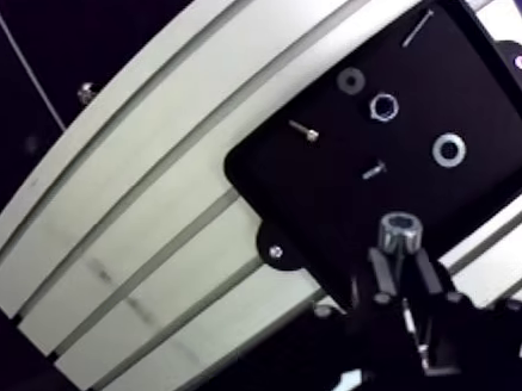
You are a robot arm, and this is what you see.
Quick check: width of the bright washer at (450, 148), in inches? 1.0 inches
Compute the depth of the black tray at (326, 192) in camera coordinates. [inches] Maybe 12.6 inches.
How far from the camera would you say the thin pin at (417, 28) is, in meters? The thin pin at (417, 28) sits about 0.282 meters away.
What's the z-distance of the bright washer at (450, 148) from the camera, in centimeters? 30.9 centimeters or so.
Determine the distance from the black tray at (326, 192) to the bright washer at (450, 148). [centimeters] Roughly 9.3 centimeters.
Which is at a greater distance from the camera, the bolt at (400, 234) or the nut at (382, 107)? I'd go with the nut.
